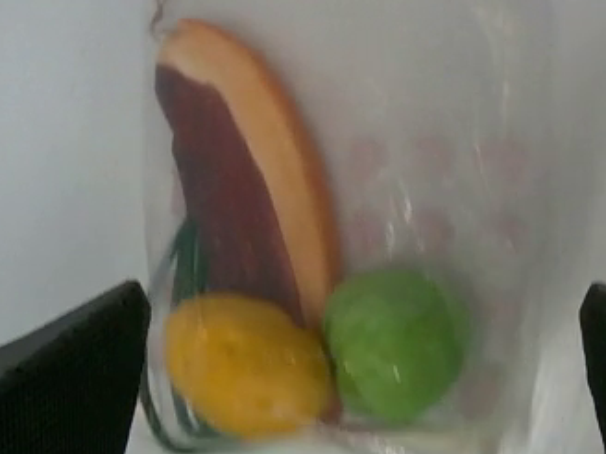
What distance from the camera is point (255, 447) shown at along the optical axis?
44.0 cm

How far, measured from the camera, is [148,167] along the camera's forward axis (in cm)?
49.5

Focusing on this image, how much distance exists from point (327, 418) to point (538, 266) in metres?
0.137

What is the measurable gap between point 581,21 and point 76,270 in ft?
1.189

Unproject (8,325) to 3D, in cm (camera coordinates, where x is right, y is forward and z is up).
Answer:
(-21.3, 53.8, -7.2)

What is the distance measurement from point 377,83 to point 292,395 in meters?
0.189

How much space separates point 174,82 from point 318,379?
0.230m

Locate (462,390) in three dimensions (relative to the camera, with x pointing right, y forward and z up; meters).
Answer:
(0.088, 0.387, -0.090)

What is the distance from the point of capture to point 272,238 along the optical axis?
0.426 meters

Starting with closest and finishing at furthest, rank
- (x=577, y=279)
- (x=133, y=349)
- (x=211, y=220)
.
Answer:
(x=133, y=349) → (x=577, y=279) → (x=211, y=220)

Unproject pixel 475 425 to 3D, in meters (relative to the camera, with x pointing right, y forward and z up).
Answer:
(0.094, 0.382, -0.108)

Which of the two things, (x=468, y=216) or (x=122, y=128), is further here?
(x=122, y=128)

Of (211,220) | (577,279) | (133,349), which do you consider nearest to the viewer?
(133,349)

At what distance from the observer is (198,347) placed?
1.221ft

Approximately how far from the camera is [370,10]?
43.4 cm

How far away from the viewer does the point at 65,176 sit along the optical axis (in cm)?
52.6

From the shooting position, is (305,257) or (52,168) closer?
(305,257)

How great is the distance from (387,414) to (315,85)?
20.6cm

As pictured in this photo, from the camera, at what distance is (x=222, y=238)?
446 millimetres

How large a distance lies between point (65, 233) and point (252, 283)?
0.168 m

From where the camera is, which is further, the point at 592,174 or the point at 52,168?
the point at 52,168

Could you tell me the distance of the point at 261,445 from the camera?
0.438 metres

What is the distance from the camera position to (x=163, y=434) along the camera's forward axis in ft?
1.536
